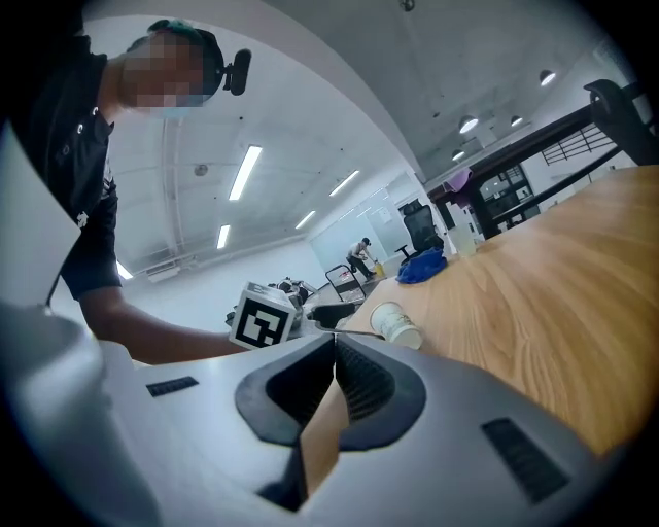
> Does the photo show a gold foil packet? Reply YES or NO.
NO.
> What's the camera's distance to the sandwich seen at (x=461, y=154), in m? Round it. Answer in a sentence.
I can't answer that: there isn't a sandwich in the photo.
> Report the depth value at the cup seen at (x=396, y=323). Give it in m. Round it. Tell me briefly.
Close to 0.2 meters.
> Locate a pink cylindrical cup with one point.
I can't see the pink cylindrical cup here.
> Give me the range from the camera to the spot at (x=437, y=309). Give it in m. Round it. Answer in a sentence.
Its depth is about 0.3 meters.
